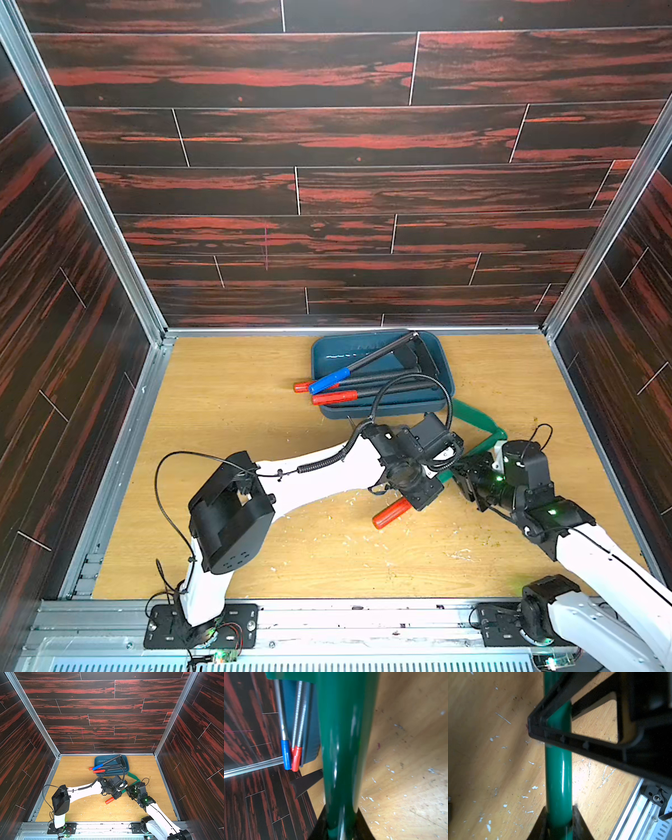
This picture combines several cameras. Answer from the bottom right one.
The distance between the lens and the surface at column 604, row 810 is 8.3 in.
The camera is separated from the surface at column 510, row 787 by 6.8 in.
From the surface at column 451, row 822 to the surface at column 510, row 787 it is 4.3 in.
